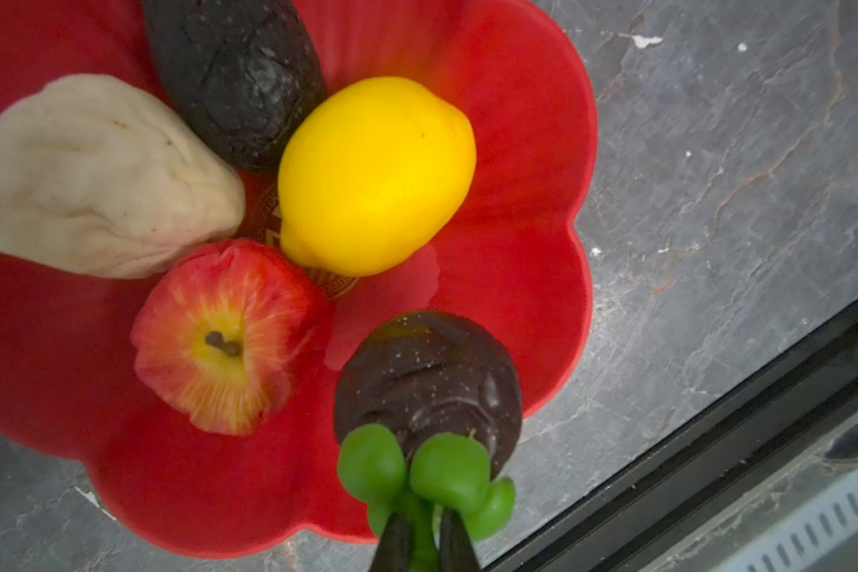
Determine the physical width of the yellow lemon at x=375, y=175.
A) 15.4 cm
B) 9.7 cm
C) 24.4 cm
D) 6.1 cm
D
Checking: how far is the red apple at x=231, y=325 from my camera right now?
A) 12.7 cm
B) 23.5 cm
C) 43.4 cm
A
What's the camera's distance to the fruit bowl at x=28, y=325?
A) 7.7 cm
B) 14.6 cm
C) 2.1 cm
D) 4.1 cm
B
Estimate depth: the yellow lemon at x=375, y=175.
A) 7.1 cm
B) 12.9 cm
B
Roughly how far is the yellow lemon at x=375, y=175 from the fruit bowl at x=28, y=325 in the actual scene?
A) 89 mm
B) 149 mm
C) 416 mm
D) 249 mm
B
